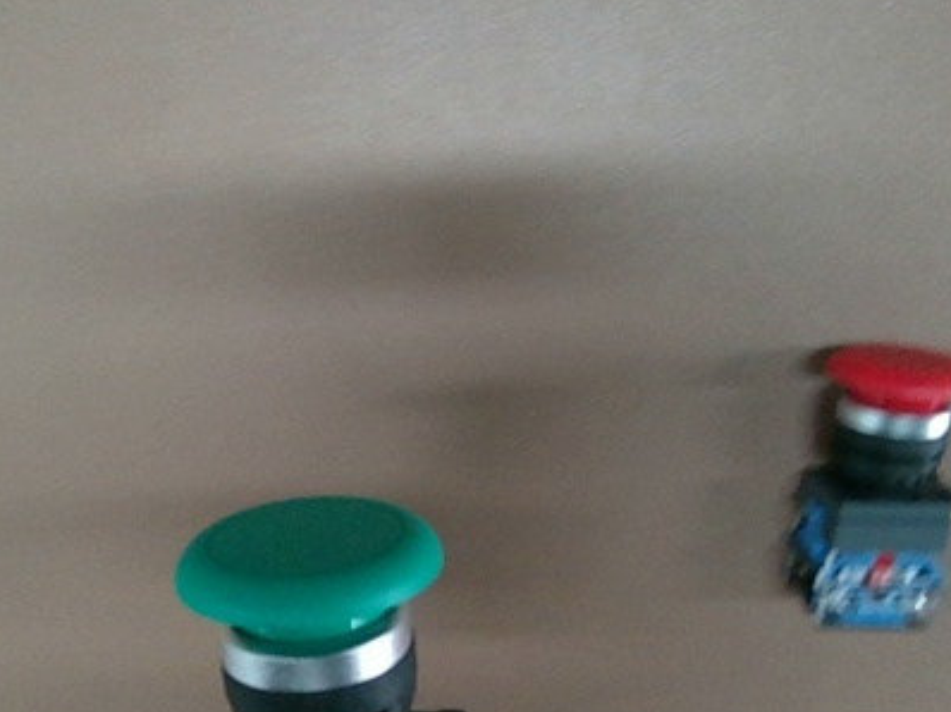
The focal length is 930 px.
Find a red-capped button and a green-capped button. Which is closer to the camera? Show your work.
Red-capped button: at (902, 378), depth ≈ 24.4 cm
Green-capped button: at (307, 569), depth ≈ 13.1 cm
Comparison: 13.1 < 24.4
Answer: green-capped button
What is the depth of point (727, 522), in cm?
29.0
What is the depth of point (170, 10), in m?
0.254
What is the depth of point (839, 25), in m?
0.242
